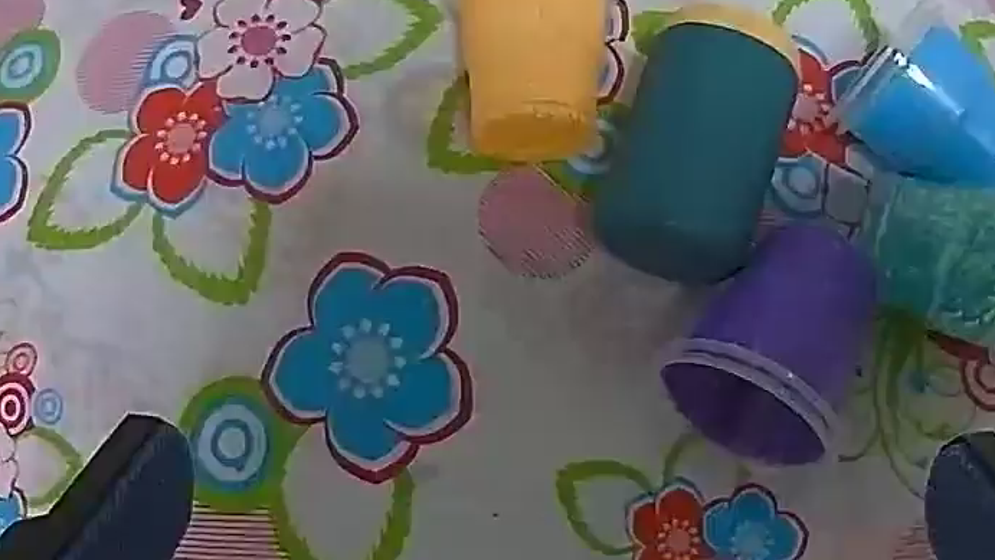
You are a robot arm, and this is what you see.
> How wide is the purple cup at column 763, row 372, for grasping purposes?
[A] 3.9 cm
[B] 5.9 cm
[B] 5.9 cm
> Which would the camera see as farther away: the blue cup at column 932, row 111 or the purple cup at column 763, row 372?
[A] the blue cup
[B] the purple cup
[A] the blue cup
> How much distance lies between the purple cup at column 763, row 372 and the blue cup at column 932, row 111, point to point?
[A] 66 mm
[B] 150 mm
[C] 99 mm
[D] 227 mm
[B] 150 mm
